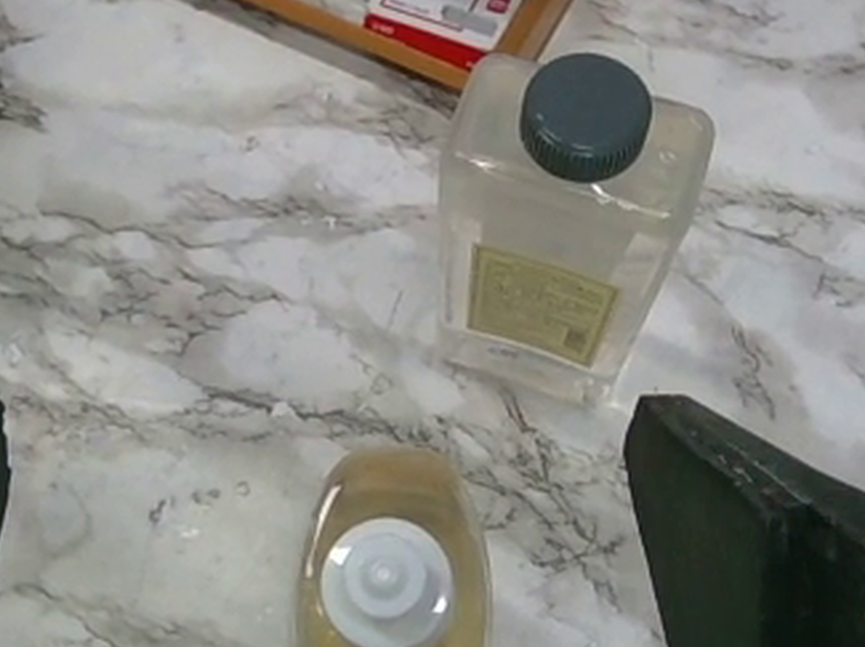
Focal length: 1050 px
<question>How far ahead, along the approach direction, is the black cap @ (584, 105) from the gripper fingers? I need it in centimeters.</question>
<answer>14.0 cm</answer>
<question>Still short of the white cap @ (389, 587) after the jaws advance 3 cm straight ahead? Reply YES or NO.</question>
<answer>NO</answer>
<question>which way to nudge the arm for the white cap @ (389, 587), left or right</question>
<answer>right</answer>
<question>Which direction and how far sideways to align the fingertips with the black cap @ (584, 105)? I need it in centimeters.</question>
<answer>6.9 cm right</answer>
